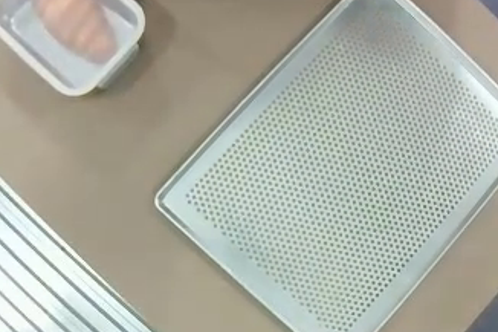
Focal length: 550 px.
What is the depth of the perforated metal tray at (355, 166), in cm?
67.4
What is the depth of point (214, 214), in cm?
65.4
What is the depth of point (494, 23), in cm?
67.7
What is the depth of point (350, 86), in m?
0.664
